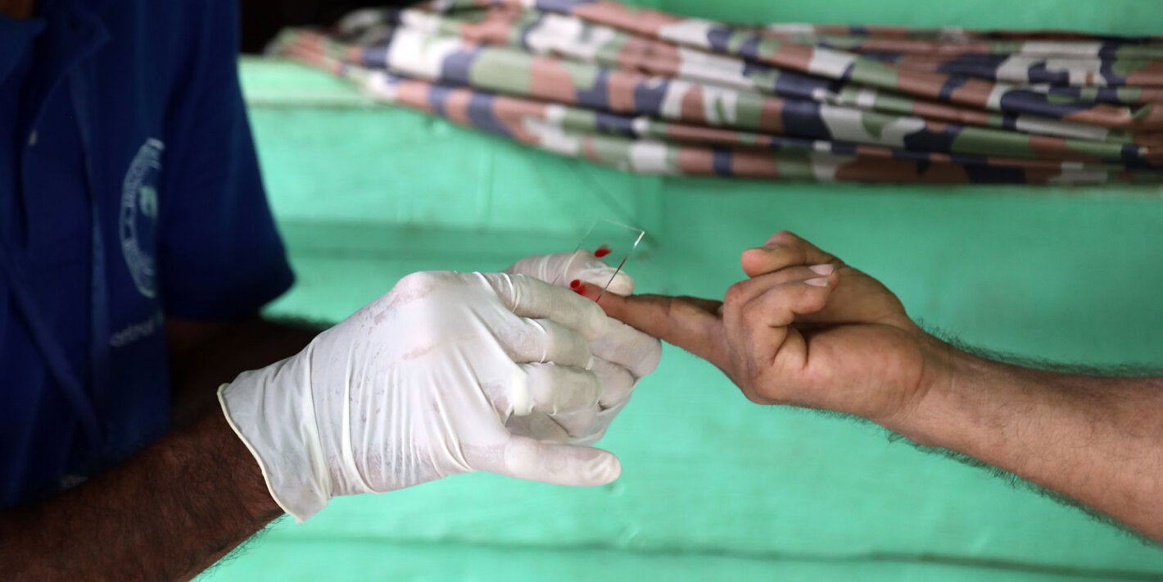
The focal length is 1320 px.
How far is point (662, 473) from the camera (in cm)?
98.6
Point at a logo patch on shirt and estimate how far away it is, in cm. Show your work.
Position in the image: (141, 215)
Opposite edges: (138, 291), (146, 140)
Size in pixels = sqrt((146 - 138)**2 + (291 - 140)**2) = 151 px
Real size ~ 8.9 cm
Depth = focal length * real size / size in pixels = 1320 * 8.9 / 151 = 77.8 cm
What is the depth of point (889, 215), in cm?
91.0
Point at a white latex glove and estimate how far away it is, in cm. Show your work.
Position in the image: (425, 391)
Opposite edges: (240, 437), (606, 332)
Size in pixels = sqrt((606 - 240)**2 + (437 - 332)**2) = 381 px
Real size ~ 18.5 cm
Depth = focal length * real size / size in pixels = 1320 * 18.5 / 381 = 64.1 cm
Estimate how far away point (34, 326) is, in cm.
70.7
